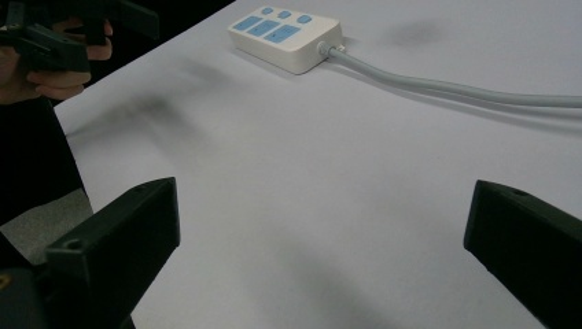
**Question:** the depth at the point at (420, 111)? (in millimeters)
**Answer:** About 225 mm.

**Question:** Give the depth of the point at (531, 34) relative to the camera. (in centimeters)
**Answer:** The camera is 24 cm from the point at (531, 34).

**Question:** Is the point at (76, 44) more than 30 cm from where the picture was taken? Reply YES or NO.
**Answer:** NO.

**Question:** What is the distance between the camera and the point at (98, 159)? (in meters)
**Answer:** Its depth is about 0.33 m.

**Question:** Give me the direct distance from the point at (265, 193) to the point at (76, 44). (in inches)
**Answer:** Roughly 7 in.

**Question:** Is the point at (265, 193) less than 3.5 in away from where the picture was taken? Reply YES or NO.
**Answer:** NO.

